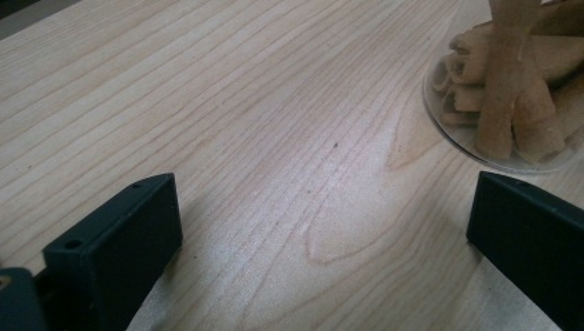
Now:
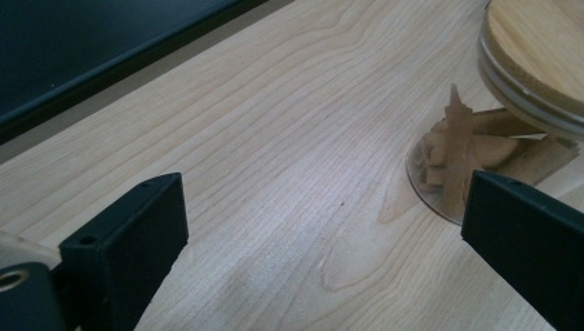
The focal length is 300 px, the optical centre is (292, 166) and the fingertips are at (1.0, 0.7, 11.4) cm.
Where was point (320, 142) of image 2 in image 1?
[305, 68]
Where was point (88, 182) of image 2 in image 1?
out of view
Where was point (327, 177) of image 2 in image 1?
[314, 111]
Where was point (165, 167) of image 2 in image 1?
[95, 104]
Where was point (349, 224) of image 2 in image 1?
[345, 171]
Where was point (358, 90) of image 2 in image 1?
[357, 3]
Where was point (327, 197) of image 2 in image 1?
[314, 137]
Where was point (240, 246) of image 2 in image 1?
[191, 204]
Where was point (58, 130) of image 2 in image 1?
out of view
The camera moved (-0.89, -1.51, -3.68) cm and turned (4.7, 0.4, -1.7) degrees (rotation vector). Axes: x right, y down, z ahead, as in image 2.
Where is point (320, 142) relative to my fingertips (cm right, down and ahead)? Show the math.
In image 1: (305, 68)
Lens distortion: small
With the camera's turn undone = (305, 68) rotated by (-4.7, -0.4, 1.7) degrees = (305, 95)
Shift in y = 95 − 142 = -47 px
Pixels from centre = 95 − 166 = -71 px
Depth = (focal length × move down − pixels from centre × move ahead) ÷ shift = (300 × (-1.51) − (-71) × (-3.68)) ÷ (-47) = (-453 − 261.28) ÷ (-47) = -714.28 ÷ (-47) = 15.2 cm
Right of the camera = (x − centre x) × depth ÷ focal length = (320 − 292) × 15.2 ÷ 300 = 1.4 cm
Down from the camera = (y − centre y) × depth ÷ focal length = (142 − 166) × 15.2 ÷ 300 = -1.2 cm
Offset = (right, down, depth) − fingertips = (1.4, -1.2, 15.2) − (1.0, 0.7, 11.4) = (0.4, -1.9, 3.8) cm
If I closed now, would that point be between the fingertips? no
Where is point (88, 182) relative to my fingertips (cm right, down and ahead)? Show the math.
In image 1: out of view, so can't triangulate
Depth by eye ≈ 13.4 cm
Right of the camera = (x − centre x) × depth ÷ focal length = (88 − 292) × 13.4 ÷ 300 = -9.1 cm
Down from the camera = (y − centre y) × depth ÷ focal length = (182 − 166) × 13.4 ÷ 300 = 0.7 cm
Offset = (right, down, depth) − fingertips = (-9.1, 0.7, 13.4) − (1.0, 0.7, 11.4) = (-10.1, 0.0, 2.0) cm
If I closed now, would that point be between the fingertips? no
